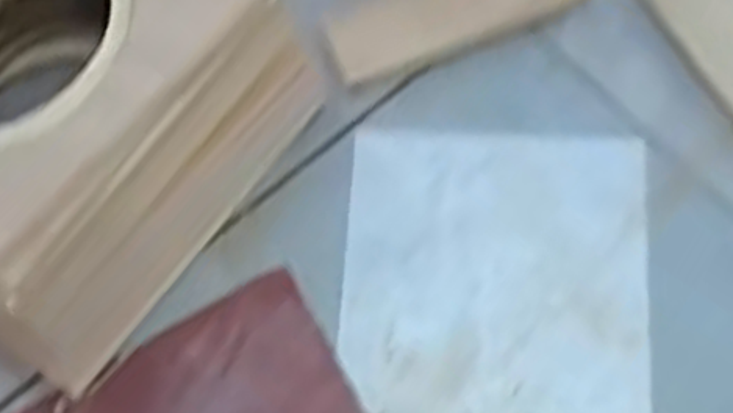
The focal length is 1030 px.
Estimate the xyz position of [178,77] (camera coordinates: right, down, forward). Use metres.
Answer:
(-0.053, -0.037, 0.303)

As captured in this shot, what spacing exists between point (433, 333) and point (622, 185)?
87 mm

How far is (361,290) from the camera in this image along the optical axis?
35.1 centimetres

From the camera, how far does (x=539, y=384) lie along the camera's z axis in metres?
0.334

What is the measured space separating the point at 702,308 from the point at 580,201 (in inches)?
2.25

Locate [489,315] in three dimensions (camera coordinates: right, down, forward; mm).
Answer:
(42, 37, 345)

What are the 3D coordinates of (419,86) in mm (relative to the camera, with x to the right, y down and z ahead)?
(20, -44, 384)

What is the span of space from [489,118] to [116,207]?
0.140 m

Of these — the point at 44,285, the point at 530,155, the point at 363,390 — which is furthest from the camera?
the point at 530,155

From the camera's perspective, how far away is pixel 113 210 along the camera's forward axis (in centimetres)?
31.0

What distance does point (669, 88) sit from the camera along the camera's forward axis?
0.372 metres

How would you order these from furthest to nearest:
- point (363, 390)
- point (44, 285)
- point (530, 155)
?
point (530, 155) → point (363, 390) → point (44, 285)

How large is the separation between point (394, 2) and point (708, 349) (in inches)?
6.79

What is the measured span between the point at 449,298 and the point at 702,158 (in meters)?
0.105

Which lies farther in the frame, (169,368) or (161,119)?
(169,368)

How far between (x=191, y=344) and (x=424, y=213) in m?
0.090

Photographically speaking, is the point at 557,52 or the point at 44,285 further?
the point at 557,52

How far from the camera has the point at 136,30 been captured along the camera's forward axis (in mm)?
305

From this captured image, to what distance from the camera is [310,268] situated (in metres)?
0.357

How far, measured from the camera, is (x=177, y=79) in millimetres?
302

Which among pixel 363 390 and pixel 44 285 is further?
pixel 363 390

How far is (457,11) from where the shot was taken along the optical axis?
391 millimetres

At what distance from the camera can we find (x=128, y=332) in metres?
0.350
